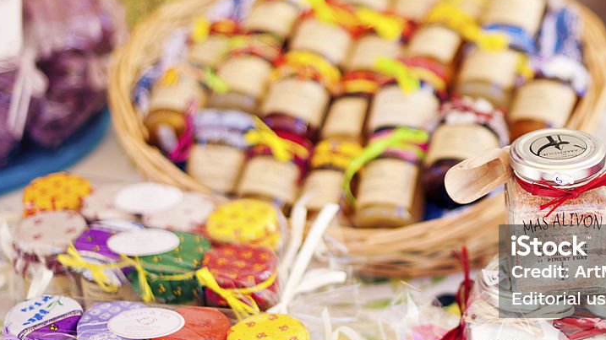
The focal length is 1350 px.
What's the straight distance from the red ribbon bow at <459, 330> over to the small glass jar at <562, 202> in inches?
4.3
